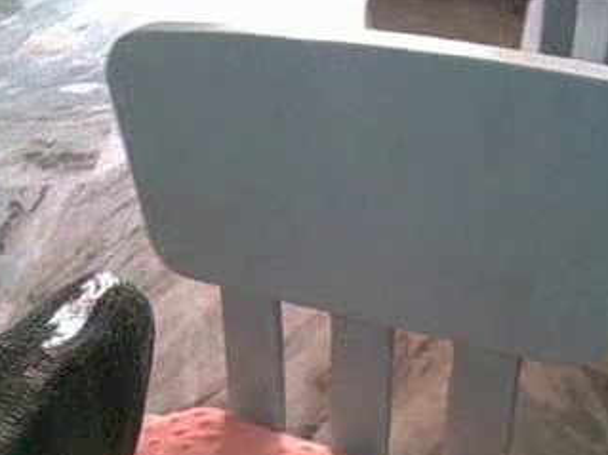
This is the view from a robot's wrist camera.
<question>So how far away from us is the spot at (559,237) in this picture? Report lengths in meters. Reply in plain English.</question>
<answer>From where the picture was taken, the spot at (559,237) is about 0.45 m away.</answer>
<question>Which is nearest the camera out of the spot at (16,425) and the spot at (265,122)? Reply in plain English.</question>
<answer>Between the spot at (16,425) and the spot at (265,122), the lens is nearest to the spot at (16,425).</answer>
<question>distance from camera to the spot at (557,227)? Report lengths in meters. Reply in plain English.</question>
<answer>Measured from the camera, the spot at (557,227) is 0.45 m away.</answer>
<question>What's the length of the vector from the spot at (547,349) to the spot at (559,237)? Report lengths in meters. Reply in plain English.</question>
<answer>The real-world distance between the spot at (547,349) and the spot at (559,237) is approximately 0.08 m.</answer>
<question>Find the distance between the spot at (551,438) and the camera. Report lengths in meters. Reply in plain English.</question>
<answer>The distance from the camera to the spot at (551,438) is 0.99 m.</answer>
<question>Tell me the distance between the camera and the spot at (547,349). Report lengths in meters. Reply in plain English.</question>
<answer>Seen from the camera, the spot at (547,349) lies at a depth of 0.49 m.</answer>
